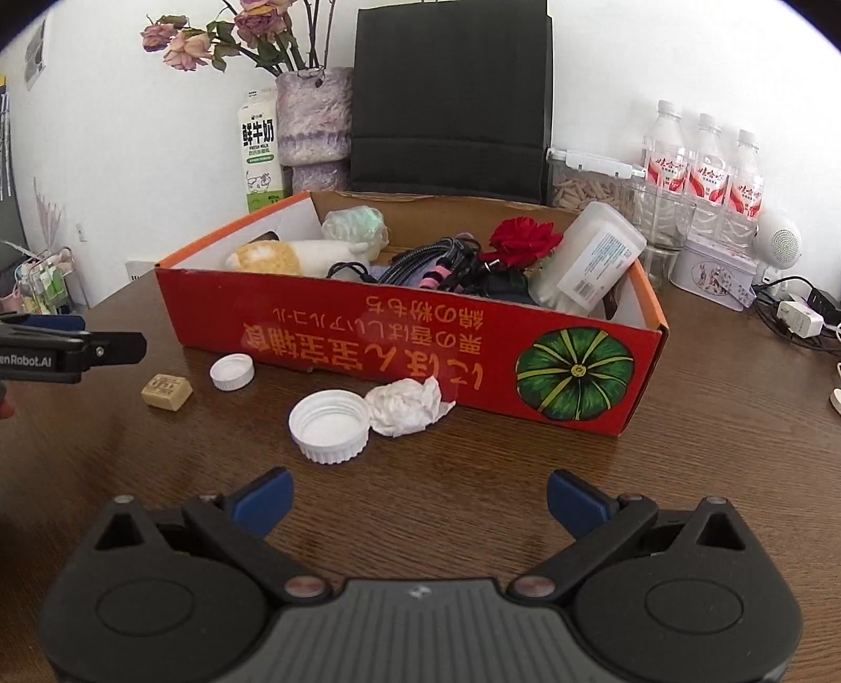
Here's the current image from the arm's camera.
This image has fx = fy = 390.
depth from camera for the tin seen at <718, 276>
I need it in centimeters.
Depth: 34.3 cm.
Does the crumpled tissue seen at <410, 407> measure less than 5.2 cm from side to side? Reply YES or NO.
YES
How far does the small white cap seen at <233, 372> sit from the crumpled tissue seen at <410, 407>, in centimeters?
About 12.2 cm apart.
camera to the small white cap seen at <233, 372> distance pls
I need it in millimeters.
Around 232 mm.
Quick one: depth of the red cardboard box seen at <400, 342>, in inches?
8.0 in, roughly.
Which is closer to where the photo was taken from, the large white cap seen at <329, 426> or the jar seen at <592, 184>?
The large white cap sits closer.
